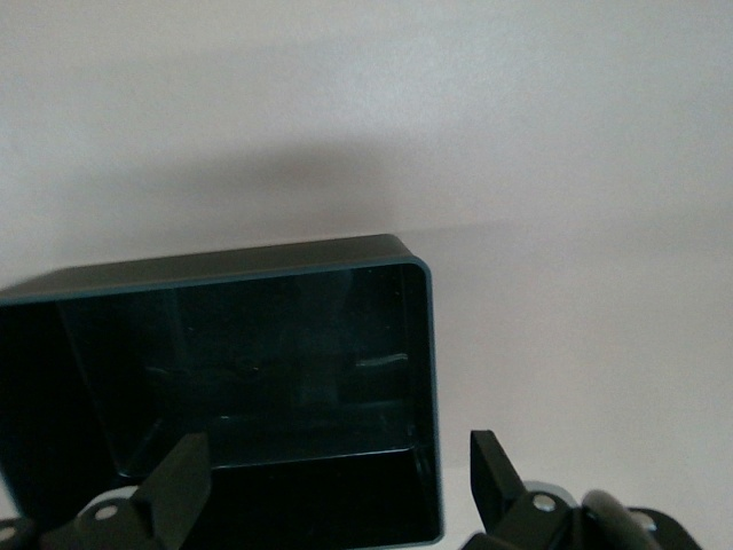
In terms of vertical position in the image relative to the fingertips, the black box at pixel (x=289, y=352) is further up.
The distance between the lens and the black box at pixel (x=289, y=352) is 41.6 cm.
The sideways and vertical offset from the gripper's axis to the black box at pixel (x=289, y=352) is 6.2 cm left and 4.0 cm down.
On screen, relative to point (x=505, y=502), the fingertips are higher.
